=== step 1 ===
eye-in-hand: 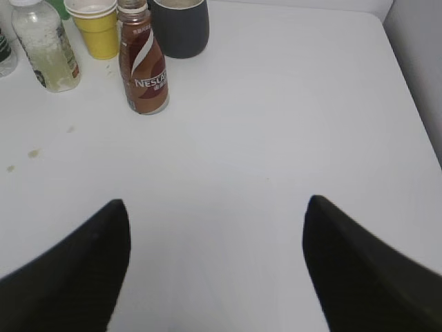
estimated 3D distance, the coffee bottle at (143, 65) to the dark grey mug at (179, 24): 5 inches.
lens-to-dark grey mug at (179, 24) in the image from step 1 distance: 19 inches.
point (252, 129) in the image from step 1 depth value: 18 inches.
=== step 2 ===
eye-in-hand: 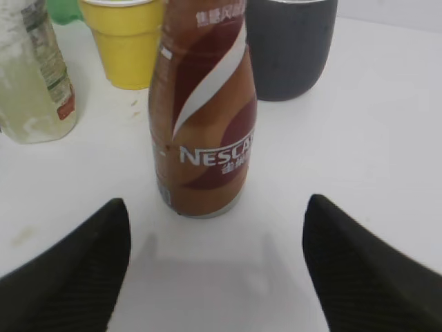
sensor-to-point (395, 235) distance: 8 inches.
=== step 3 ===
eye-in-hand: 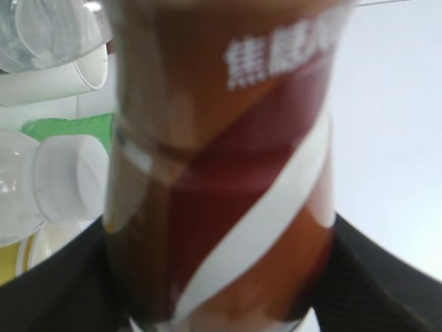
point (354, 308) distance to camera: 3 inches.
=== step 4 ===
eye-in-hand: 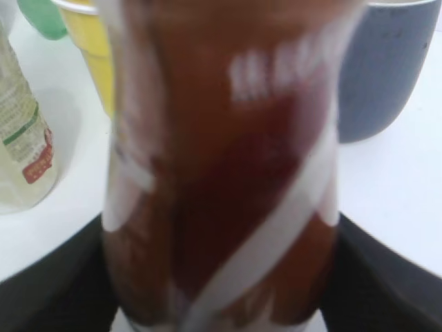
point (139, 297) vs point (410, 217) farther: Point (410, 217).
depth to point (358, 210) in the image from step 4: 7 inches.
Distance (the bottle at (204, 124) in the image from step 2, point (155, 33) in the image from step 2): 5 inches.
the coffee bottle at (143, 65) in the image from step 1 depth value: 15 inches.
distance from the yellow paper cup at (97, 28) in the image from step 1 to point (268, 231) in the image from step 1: 14 inches.
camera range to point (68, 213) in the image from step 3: 6 inches.
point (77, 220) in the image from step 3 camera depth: 6 inches.
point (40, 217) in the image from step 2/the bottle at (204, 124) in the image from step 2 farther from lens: Point (40, 217) in the image from step 2.
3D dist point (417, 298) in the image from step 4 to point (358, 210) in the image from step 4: 4 inches.
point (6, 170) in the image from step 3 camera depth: 6 inches.
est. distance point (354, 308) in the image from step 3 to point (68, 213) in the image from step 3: 4 inches.
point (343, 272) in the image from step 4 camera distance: 3 inches.
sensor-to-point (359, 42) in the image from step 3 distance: 20 inches.
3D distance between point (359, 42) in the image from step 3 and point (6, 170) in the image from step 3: 20 inches.
